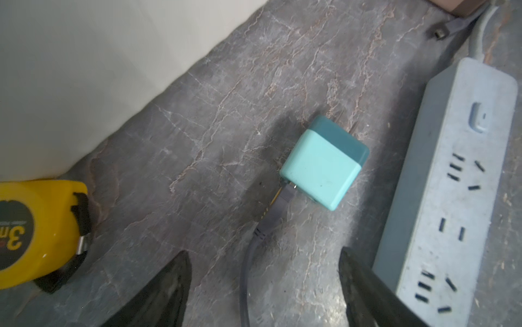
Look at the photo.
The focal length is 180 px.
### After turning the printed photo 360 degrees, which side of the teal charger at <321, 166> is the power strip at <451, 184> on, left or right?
right

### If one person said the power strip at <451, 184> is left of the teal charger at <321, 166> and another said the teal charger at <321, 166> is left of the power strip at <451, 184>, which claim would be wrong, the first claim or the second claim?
the first claim

